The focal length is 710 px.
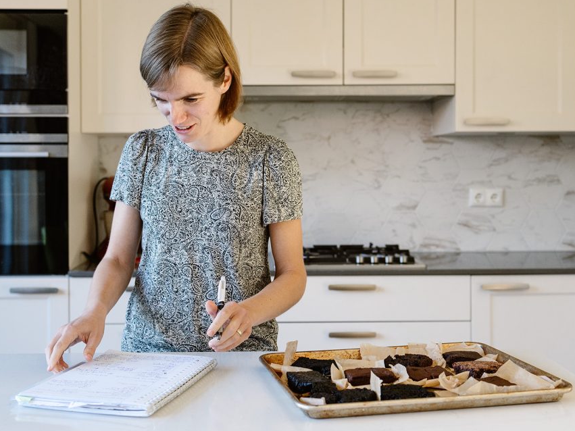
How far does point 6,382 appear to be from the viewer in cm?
124

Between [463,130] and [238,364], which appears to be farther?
[463,130]

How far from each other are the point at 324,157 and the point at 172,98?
5.91 feet

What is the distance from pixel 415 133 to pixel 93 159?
1397 mm

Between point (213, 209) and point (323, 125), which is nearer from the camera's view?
point (213, 209)

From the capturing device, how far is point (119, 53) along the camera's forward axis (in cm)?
278

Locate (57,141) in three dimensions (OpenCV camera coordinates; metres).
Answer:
(-0.85, -0.27, 2.63)

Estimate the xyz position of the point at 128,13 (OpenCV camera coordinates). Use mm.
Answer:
(-619, -786, 2770)

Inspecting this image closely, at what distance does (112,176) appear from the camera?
10.1ft

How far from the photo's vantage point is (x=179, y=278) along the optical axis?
1.55m

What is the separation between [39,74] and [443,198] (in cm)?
175

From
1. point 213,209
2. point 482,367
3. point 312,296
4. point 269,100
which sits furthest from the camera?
point 269,100

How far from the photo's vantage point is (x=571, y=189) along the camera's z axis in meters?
3.19

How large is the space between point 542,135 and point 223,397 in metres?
2.44

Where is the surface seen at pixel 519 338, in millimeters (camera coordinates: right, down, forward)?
(860, 455, 2652)

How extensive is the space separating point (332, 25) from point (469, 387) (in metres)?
1.96

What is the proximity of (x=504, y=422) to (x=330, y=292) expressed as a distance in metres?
1.59

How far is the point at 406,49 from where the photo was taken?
2.79m

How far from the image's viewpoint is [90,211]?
2998 mm

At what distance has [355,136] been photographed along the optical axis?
3145mm

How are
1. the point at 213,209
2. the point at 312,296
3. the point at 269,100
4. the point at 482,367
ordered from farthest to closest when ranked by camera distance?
1. the point at 269,100
2. the point at 312,296
3. the point at 213,209
4. the point at 482,367

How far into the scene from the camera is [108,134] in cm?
299

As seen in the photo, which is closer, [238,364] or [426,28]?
[238,364]
